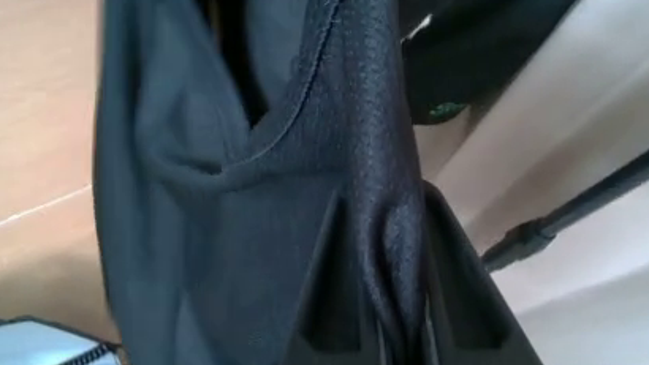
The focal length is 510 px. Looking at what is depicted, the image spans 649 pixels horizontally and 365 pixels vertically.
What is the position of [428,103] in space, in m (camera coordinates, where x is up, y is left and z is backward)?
(0.115, -0.153, -0.749)

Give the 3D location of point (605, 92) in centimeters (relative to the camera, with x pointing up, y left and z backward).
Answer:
(11.1, -34.4, -61.4)

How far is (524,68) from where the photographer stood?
681mm

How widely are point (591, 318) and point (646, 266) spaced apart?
147 mm

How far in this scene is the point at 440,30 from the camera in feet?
1.902

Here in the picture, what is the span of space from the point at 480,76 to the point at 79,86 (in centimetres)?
98.7

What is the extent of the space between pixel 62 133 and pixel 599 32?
111.2 cm

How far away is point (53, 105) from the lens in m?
1.228

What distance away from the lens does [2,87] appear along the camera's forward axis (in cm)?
120.8

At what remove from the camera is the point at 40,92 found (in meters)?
1.230

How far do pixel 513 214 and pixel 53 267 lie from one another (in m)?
0.924

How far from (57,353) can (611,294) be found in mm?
892

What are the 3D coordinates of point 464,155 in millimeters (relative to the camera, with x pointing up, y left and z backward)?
(46, -239, -864)

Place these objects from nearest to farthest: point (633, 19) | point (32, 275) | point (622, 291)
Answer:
1. point (633, 19)
2. point (622, 291)
3. point (32, 275)

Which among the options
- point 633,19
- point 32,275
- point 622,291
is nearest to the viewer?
point 633,19

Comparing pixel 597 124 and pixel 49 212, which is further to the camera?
pixel 49 212

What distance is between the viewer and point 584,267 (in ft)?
2.491

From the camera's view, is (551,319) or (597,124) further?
(551,319)

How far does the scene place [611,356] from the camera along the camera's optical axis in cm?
72.7

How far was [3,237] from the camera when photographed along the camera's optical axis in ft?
3.535

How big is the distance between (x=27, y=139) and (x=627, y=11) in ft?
3.870

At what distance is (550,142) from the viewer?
72.1cm

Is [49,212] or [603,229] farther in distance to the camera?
[49,212]
